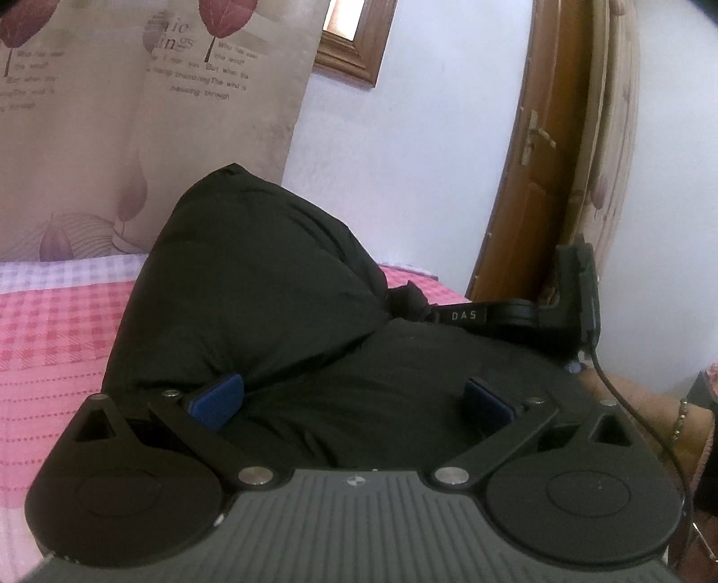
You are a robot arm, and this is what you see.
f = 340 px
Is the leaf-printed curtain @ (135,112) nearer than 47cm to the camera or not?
Yes.
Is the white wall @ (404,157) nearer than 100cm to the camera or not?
Yes.
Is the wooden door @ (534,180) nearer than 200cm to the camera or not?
Yes.
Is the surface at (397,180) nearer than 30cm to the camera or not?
No.
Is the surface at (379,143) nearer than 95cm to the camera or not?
Yes.
